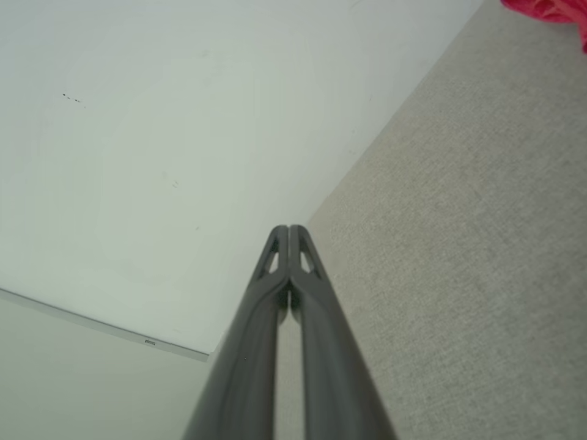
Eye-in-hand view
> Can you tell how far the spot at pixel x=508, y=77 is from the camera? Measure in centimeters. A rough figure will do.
approx. 22 cm
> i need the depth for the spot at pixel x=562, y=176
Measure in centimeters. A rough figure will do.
approx. 16 cm
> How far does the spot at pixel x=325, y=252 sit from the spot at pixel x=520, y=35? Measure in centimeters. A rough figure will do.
approx. 27 cm
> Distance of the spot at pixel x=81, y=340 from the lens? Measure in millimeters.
approx. 994 mm
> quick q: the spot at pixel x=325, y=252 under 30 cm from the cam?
no
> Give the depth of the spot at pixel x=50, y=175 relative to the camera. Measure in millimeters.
approx. 696 mm
